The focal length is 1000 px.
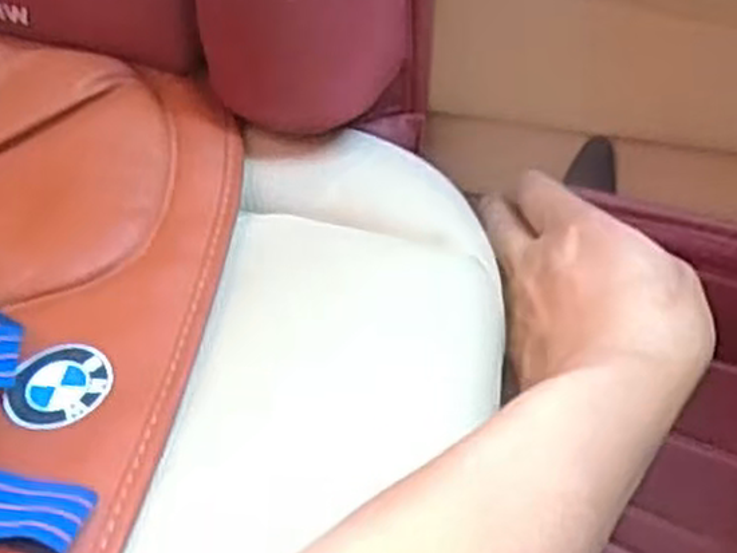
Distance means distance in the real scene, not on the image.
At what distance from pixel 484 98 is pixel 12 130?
0.23 meters

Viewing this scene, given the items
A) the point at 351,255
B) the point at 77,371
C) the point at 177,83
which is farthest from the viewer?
the point at 177,83

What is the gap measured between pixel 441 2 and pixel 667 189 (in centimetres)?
14.0

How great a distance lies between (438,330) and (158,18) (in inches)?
7.45

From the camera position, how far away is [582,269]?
0.39 metres

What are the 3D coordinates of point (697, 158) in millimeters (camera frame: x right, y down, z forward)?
(150, -53, 467)

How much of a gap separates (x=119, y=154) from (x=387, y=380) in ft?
0.52

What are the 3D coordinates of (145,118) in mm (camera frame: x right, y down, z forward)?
(-102, -72, 460)

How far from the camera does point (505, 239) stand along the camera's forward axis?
455 millimetres

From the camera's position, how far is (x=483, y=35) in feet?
1.61

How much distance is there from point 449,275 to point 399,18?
120mm

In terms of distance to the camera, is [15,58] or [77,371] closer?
[77,371]

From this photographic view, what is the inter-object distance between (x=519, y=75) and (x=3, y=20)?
25.4 cm

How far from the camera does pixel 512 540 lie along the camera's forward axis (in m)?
0.26

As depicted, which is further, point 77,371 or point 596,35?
point 596,35

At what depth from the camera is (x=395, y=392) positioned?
400 mm

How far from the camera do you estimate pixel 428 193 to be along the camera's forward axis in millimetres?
456

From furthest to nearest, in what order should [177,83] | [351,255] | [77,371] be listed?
[177,83], [351,255], [77,371]

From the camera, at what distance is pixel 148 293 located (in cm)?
39.0

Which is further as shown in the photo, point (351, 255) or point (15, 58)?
point (15, 58)

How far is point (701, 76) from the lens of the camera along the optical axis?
45.6 cm

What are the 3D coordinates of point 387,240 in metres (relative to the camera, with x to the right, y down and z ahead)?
(0.008, -0.015, 0.435)

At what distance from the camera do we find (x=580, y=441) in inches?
11.69
